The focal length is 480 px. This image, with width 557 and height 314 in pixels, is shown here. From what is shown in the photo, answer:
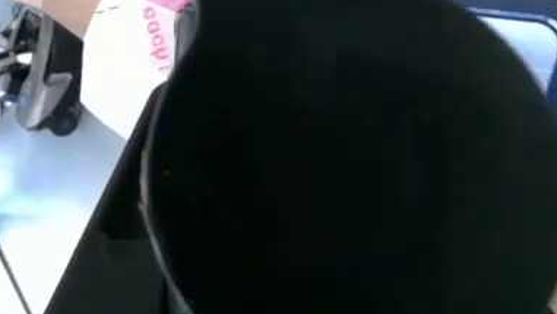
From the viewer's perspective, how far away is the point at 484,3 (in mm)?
224

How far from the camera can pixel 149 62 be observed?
0.408 meters

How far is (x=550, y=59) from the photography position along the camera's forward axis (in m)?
0.205

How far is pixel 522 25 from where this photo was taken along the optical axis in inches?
8.39

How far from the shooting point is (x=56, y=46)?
177.2 cm
